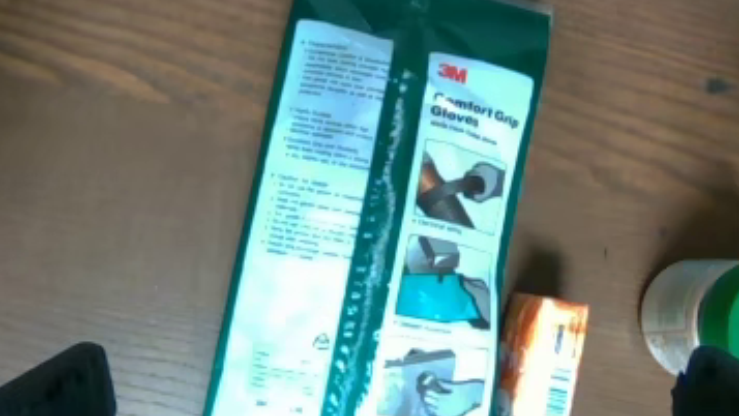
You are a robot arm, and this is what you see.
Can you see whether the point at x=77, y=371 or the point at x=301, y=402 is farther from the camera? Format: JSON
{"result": "point at x=301, y=402"}
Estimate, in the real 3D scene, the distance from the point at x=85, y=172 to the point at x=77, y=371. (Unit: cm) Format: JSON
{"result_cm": 29.0}
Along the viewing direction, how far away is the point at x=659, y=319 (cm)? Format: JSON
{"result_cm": 36.3}
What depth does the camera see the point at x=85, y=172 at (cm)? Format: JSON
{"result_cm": 36.0}
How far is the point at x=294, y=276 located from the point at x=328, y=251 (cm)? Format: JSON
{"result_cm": 1.9}
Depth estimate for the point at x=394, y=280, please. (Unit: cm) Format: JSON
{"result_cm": 32.3}
